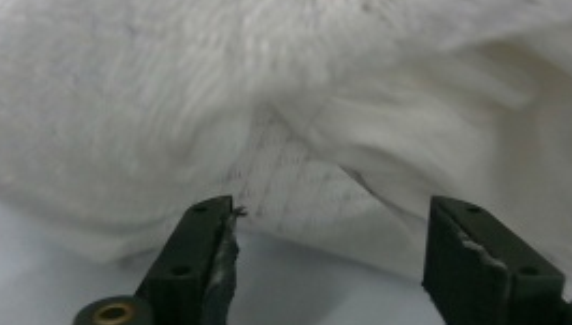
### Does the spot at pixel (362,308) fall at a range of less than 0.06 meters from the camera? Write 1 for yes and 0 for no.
0

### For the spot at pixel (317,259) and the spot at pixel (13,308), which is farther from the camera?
the spot at pixel (317,259)

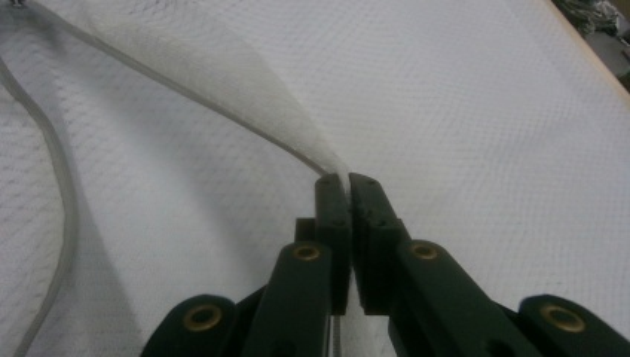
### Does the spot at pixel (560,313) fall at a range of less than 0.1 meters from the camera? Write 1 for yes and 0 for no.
1

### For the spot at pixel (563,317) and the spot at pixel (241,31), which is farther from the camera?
the spot at pixel (241,31)

